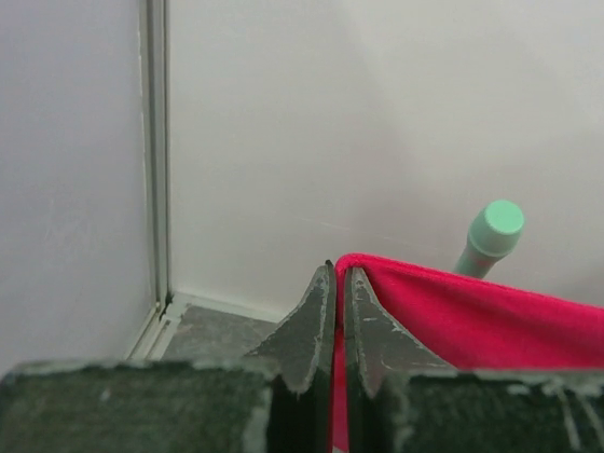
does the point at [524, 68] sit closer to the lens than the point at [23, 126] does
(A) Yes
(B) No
(B) No
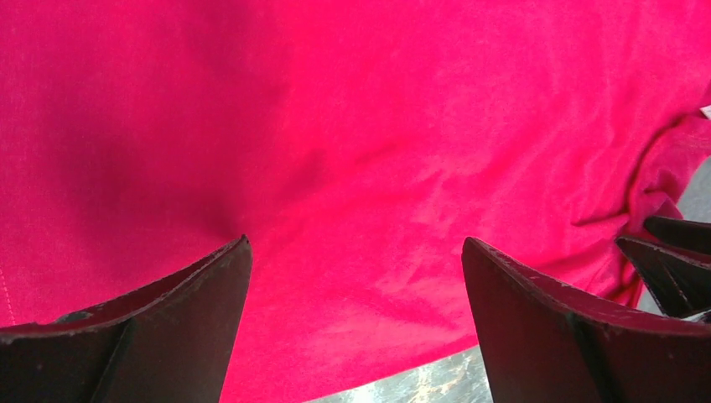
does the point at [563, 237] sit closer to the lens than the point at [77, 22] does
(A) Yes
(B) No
(B) No
